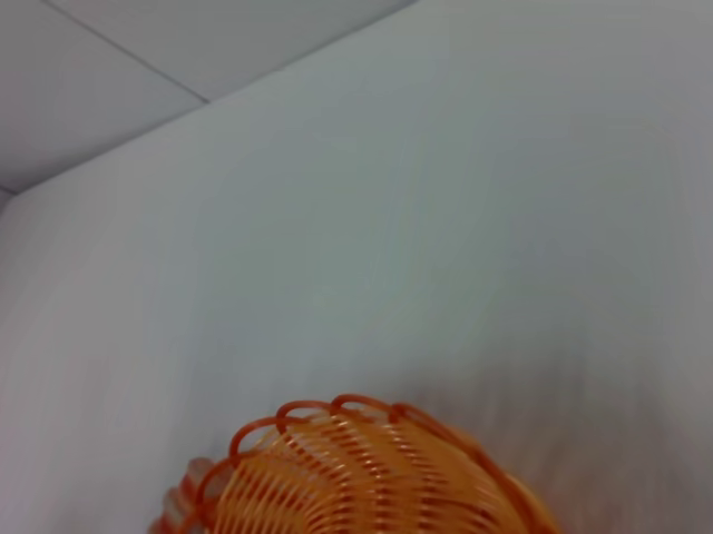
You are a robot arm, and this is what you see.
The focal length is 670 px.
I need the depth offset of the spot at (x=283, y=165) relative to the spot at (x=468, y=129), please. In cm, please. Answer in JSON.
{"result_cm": 10.3}
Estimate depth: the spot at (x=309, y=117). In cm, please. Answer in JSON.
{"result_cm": 44.1}
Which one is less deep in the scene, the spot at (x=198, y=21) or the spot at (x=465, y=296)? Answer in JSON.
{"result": "spot at (x=465, y=296)"}
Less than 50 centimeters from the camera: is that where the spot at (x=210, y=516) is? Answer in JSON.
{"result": true}
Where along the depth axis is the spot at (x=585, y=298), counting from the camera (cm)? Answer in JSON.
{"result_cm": 26.7}
